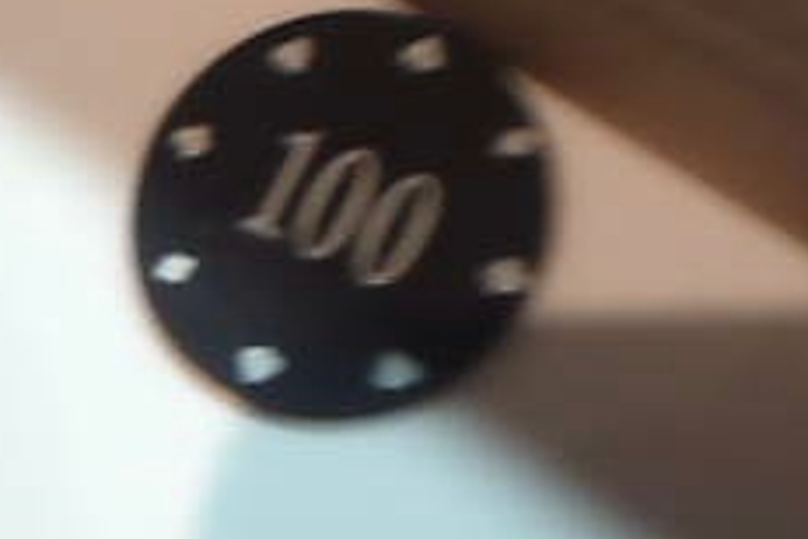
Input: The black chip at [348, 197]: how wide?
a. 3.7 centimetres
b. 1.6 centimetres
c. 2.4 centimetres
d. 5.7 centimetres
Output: a
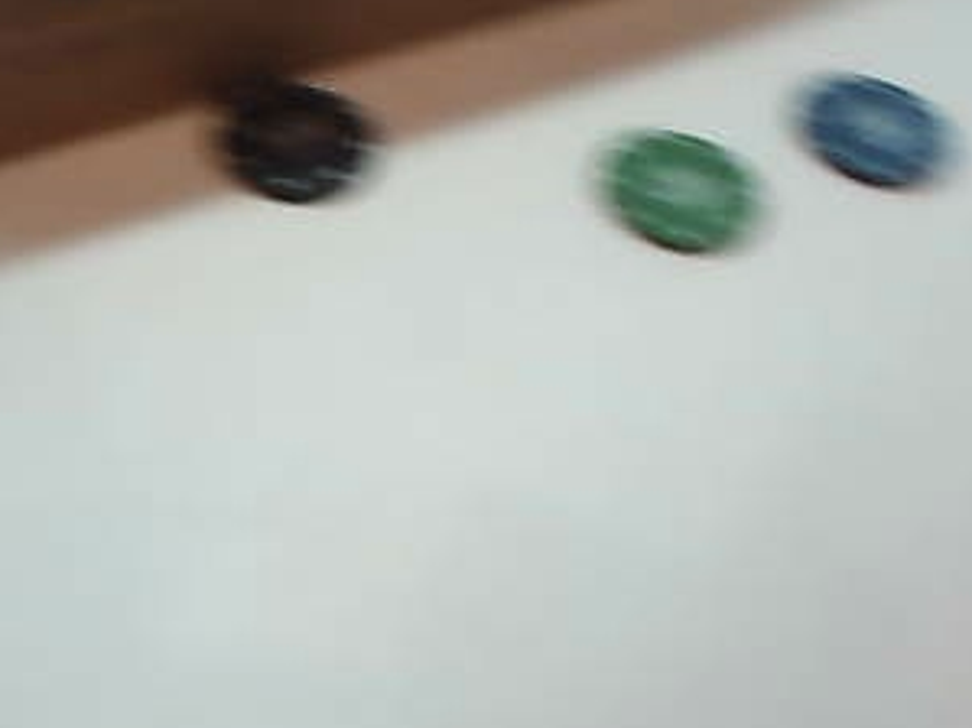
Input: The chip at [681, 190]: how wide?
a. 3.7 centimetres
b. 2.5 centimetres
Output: a
